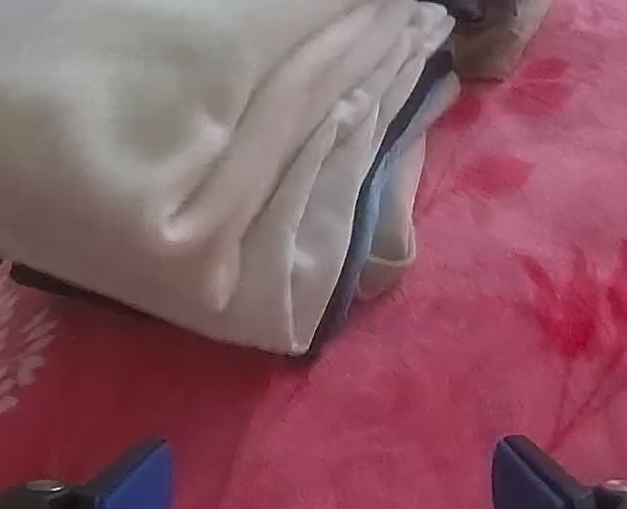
Which of these is closer to the viewer: the spot at pixel (322,289) or the spot at pixel (505,62)?
Options: the spot at pixel (505,62) | the spot at pixel (322,289)
the spot at pixel (322,289)

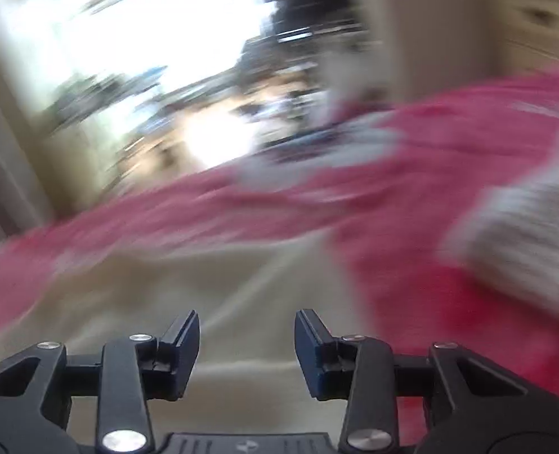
Which of these is closer to the viewer: the spot at pixel (202,428) or the spot at pixel (209,65)?
Options: the spot at pixel (202,428) | the spot at pixel (209,65)
the spot at pixel (202,428)

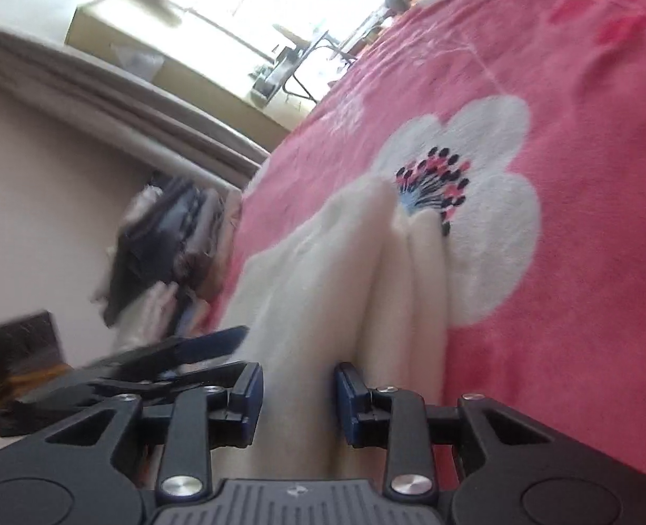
Which of these is closer to the viewer: the spot at pixel (594,208) or the spot at pixel (476,45)?
Options: the spot at pixel (594,208) | the spot at pixel (476,45)
the spot at pixel (594,208)

